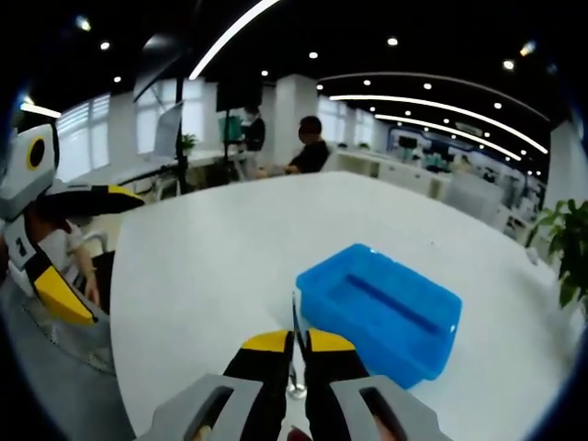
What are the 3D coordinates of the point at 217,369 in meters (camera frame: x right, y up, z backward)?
(-0.077, -0.133, -0.144)

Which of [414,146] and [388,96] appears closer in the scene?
[388,96]

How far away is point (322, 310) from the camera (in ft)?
0.59

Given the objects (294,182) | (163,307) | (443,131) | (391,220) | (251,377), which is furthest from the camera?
(443,131)

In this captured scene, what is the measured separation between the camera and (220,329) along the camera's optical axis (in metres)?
0.19

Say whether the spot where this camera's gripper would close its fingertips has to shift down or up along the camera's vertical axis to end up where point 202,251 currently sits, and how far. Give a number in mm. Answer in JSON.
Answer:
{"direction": "up", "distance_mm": 30}

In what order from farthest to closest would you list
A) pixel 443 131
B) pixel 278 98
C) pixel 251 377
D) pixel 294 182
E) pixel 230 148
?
1. pixel 443 131
2. pixel 278 98
3. pixel 230 148
4. pixel 294 182
5. pixel 251 377

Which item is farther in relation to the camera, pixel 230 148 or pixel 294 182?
pixel 230 148

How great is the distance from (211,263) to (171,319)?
12.3 cm

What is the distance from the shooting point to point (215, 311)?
21.0 cm

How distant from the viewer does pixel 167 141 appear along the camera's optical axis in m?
0.58

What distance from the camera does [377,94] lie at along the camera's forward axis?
320.9 centimetres

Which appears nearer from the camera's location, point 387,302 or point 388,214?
point 387,302

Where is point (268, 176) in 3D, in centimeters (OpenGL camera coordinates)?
(-29.4, 59.8, -197.7)

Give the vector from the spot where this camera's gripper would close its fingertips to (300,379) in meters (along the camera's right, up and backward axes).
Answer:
(0.000, -0.075, -0.019)

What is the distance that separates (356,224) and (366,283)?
0.22 meters

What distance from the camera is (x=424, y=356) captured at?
0.502 feet

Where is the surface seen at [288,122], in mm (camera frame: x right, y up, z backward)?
(-155, 2005, -3106)

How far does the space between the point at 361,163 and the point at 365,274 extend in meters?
3.34

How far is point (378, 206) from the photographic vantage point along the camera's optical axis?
59.4cm

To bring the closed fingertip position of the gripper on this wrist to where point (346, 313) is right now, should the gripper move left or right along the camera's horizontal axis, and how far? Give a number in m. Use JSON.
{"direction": "right", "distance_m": 0.041}

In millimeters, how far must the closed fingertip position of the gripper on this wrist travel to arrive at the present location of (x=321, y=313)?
65

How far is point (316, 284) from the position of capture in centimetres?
22.6

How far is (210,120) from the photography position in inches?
118.60

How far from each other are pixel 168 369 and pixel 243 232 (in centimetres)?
29.5

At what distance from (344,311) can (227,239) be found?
274 mm

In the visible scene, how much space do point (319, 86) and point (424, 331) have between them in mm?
4512
